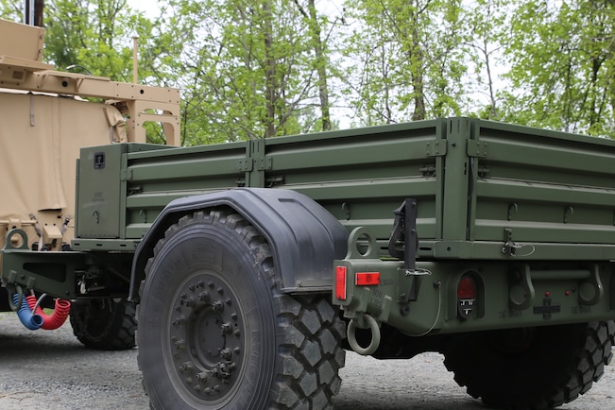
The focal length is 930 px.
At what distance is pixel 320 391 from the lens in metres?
4.40

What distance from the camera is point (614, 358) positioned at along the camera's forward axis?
29.9 ft

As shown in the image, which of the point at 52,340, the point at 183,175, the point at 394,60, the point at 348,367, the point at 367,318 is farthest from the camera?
the point at 394,60

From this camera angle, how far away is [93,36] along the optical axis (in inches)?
720

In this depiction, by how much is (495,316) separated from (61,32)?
692 inches

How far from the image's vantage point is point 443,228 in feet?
14.1

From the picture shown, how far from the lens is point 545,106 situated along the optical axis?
53.6ft

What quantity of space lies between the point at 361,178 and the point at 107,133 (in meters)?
4.99

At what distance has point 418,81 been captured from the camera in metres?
17.9

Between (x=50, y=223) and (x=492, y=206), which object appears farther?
(x=50, y=223)

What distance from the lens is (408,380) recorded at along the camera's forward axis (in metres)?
7.70

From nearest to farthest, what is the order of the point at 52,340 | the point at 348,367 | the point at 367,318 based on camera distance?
1. the point at 367,318
2. the point at 348,367
3. the point at 52,340

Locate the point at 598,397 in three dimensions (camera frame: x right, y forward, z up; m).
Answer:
(2.15, 6.88, -1.42)

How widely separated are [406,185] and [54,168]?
16.8 feet

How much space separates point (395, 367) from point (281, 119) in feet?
36.2

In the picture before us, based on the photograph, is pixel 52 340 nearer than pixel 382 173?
No

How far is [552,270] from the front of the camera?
4927 millimetres

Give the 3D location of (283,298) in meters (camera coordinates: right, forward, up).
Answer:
(-0.11, 4.33, -0.44)

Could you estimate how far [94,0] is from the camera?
22.4m

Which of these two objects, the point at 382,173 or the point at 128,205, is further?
the point at 128,205

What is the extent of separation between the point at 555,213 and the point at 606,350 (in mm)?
1509

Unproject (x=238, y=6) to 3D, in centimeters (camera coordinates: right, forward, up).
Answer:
(-137, 1851, 396)

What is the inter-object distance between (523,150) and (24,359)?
597 cm
